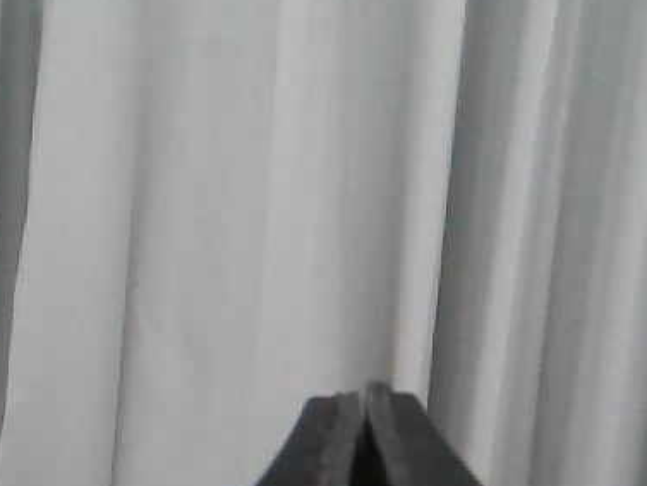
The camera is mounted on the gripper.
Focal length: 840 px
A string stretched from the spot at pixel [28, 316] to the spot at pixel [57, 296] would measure 2.5 centimetres.
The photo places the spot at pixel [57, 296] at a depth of 63.4 centimetres.
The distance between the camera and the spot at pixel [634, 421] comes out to 70.1 centimetres.
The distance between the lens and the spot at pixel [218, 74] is 69.5 centimetres.
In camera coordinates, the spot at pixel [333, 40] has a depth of 65.6 centimetres.
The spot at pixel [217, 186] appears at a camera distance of 68.8 centimetres.
